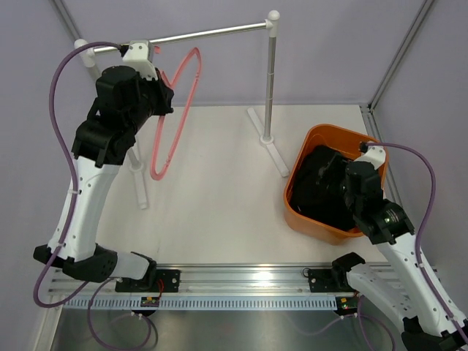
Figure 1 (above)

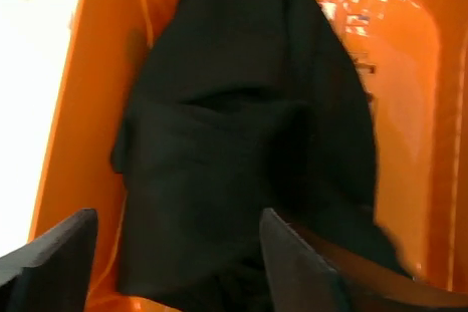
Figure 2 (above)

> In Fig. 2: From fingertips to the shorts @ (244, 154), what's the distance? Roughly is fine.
0.10 metres
